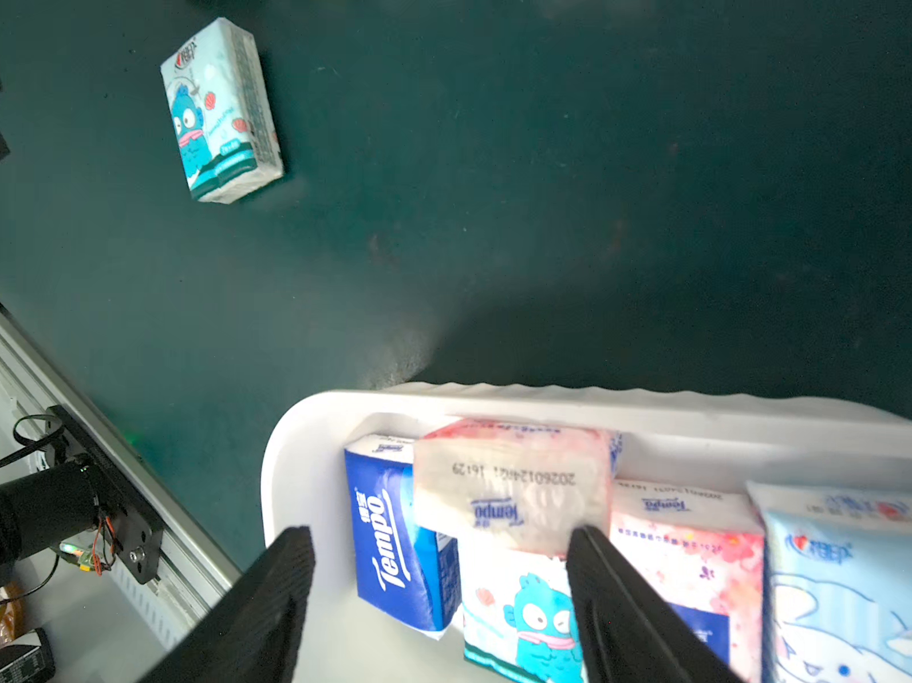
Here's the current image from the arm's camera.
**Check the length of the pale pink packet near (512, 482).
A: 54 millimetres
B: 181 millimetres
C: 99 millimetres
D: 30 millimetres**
A: 54 millimetres

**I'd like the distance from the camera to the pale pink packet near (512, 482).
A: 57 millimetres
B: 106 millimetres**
B: 106 millimetres

